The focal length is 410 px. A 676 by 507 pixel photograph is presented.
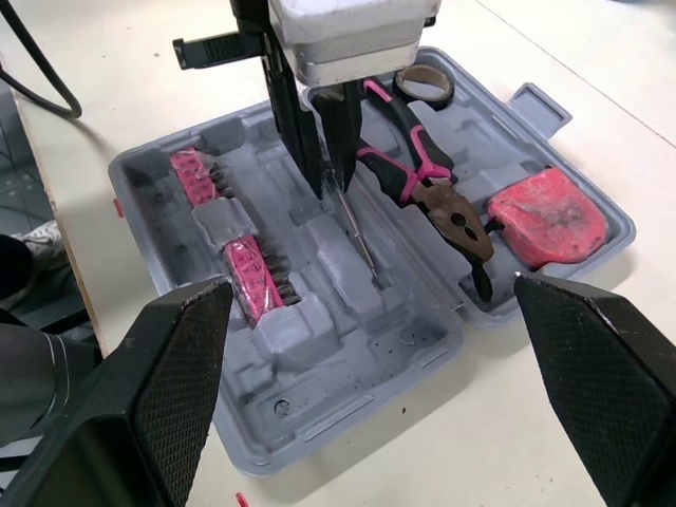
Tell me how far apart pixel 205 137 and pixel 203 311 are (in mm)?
208

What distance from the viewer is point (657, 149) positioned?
0.285 meters

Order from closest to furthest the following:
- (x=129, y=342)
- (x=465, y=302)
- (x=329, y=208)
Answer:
(x=129, y=342)
(x=465, y=302)
(x=329, y=208)

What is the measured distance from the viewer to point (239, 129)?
0.269 metres

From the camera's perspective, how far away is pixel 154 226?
0.239m

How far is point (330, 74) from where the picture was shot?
0.127 metres

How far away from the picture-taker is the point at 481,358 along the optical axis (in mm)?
207

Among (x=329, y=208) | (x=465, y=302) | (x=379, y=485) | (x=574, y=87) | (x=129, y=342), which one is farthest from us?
(x=574, y=87)

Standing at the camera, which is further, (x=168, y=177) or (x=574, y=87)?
(x=574, y=87)

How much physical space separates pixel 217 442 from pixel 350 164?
15.1 cm

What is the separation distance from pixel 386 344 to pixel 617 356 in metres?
0.146

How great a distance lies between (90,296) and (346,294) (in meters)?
0.141

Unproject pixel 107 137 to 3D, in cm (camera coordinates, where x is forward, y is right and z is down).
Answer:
(28.7, -15.7, -8.5)

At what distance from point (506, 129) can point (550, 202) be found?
0.217 feet

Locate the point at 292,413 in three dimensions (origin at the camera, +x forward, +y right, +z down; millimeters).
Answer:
(192, -19, 71)

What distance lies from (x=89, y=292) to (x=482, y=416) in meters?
0.215

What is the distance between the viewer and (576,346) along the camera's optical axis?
3.04 inches

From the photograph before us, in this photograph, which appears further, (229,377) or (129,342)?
(229,377)

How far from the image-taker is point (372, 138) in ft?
0.903

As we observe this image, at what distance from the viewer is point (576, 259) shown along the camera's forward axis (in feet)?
0.722

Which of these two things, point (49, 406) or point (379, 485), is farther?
point (49, 406)

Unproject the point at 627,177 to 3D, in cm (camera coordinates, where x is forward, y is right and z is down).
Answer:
(26.9, 19.6, -5.4)

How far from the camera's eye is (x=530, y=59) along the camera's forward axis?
336 mm
